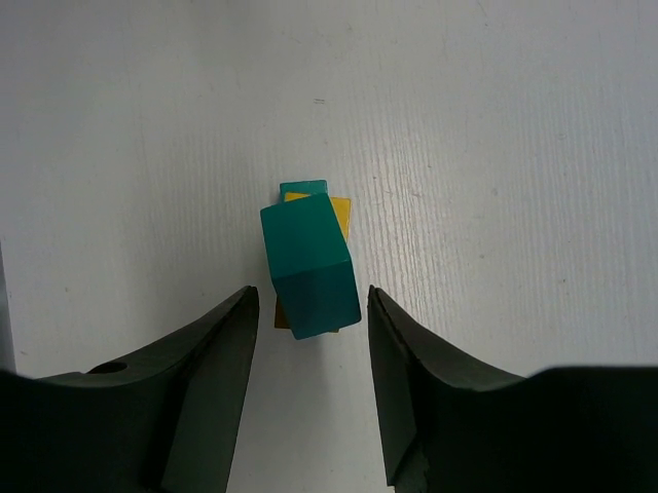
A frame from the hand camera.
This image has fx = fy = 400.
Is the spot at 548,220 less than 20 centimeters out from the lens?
no
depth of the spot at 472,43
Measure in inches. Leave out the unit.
9.7
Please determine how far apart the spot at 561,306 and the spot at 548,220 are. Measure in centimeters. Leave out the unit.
5.4
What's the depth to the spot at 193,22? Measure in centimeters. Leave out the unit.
24.3
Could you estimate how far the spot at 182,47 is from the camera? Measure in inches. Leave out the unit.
9.5
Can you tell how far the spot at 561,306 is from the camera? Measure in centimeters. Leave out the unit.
24.9
